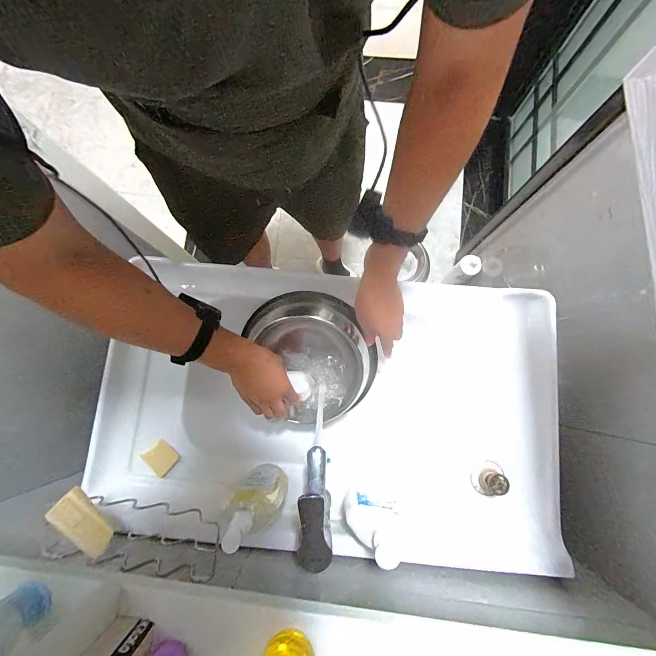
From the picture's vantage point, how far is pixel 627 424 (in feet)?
1.866

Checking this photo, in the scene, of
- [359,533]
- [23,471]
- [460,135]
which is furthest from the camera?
[23,471]

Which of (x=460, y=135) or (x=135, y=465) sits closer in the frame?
(x=460, y=135)

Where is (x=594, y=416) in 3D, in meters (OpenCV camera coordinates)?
(0.507, 0.169, 0.626)

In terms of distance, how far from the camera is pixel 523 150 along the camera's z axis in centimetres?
125.5

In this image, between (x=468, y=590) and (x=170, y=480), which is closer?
(x=468, y=590)

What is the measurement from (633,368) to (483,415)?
25.3cm

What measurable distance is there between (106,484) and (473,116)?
2.439 feet

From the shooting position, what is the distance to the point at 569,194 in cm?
70.9

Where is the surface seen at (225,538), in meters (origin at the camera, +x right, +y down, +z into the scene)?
(-0.116, 0.238, 0.371)

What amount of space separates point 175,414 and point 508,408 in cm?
62.1

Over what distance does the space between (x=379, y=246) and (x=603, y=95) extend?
981 mm

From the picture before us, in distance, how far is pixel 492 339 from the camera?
65.0 cm

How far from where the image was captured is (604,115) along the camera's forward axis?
65.1cm

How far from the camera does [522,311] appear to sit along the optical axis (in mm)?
625

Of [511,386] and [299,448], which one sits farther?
[299,448]

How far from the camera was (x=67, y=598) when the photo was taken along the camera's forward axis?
244mm

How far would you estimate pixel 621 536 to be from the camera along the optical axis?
541 millimetres

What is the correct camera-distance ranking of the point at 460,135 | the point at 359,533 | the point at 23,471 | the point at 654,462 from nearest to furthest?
the point at 460,135
the point at 359,533
the point at 654,462
the point at 23,471

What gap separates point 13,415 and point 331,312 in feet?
1.944

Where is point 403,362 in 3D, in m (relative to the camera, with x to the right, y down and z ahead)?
(0.163, 0.074, 0.709)

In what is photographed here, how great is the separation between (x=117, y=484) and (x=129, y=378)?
0.182 metres

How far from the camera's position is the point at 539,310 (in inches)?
23.87
